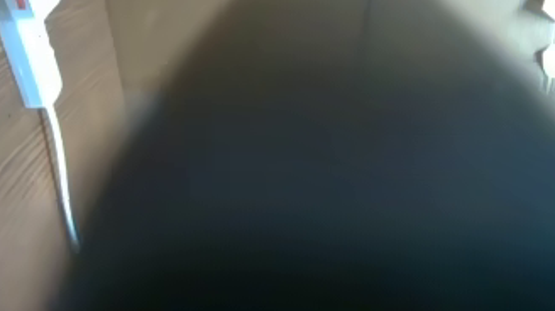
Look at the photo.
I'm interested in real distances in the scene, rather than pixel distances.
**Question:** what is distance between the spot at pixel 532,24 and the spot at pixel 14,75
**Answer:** about 0.773 meters

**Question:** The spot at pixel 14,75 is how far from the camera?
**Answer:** about 0.579 meters

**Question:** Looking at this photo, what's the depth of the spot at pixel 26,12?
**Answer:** about 0.531 meters

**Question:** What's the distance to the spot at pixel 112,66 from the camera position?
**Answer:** about 0.905 meters

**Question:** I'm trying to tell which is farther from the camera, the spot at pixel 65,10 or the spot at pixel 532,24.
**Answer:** the spot at pixel 532,24

